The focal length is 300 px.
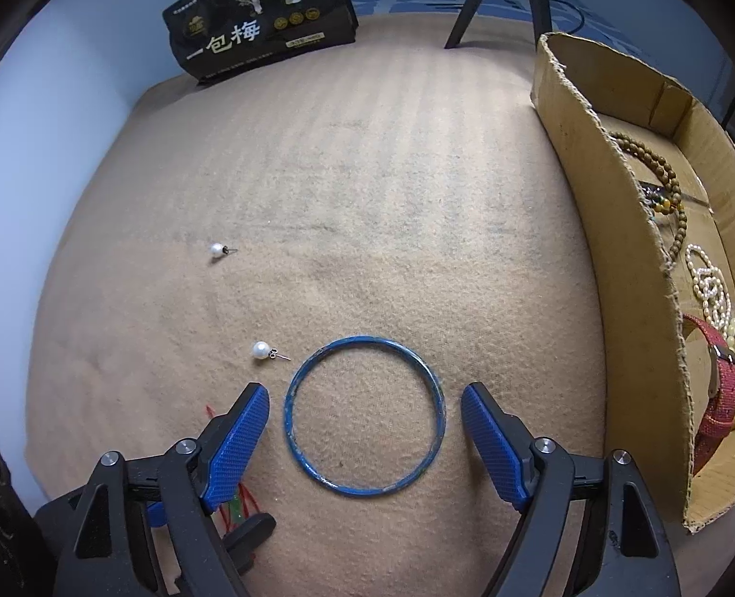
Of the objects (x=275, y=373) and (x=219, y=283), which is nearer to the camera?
(x=275, y=373)

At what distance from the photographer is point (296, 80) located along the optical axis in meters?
0.228

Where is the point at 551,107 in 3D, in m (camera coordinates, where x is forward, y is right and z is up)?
(0.119, 0.107, 0.112)

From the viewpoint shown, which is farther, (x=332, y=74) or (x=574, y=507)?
(x=332, y=74)

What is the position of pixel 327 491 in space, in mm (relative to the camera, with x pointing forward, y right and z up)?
(108, -17, -85)

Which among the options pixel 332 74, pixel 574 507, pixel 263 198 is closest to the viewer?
pixel 574 507

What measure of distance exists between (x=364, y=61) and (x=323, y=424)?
0.994 ft

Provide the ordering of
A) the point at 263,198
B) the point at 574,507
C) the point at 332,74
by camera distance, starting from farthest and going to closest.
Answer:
the point at 332,74, the point at 263,198, the point at 574,507

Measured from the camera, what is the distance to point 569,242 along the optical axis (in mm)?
122

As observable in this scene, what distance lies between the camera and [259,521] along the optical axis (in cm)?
9.6

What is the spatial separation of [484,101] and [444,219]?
0.396 feet

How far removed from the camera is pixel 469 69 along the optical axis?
0.619 feet

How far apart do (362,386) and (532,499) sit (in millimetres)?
83

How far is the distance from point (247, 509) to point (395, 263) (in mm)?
144

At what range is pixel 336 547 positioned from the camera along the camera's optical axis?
0.319 feet

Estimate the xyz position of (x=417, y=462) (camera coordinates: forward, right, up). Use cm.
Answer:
(10.6, 2.1, -6.7)

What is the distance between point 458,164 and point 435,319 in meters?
0.093

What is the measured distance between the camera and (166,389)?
0.464 ft

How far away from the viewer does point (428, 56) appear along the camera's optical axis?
206mm

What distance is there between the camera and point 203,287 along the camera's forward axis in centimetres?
15.8

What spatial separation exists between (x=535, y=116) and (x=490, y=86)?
0.158 feet

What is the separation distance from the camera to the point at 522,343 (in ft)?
0.369
